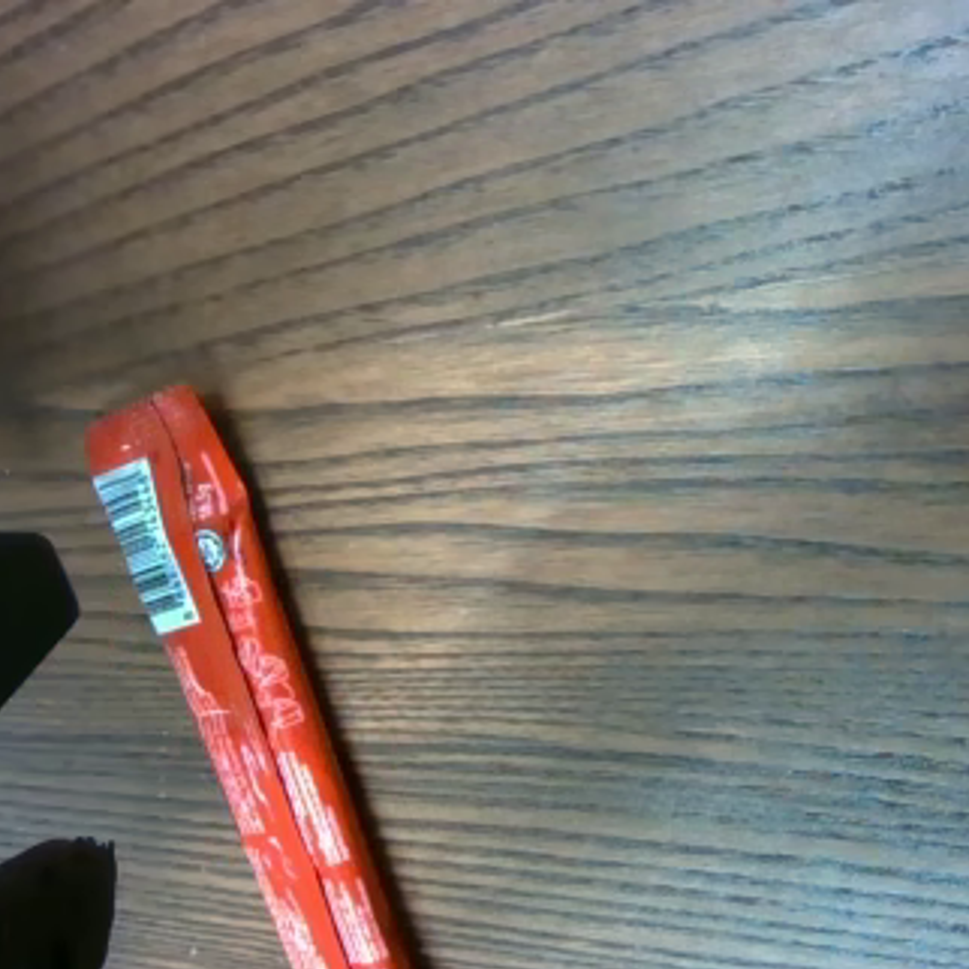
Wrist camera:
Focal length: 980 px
Prompt: If the robot shifts sideways to the camera's right, does it go toward or away from the orange wrapper?
Response: Away from.

Prompt: Where should a highlight box go to cover the orange wrapper, right or left?
Response: Left.

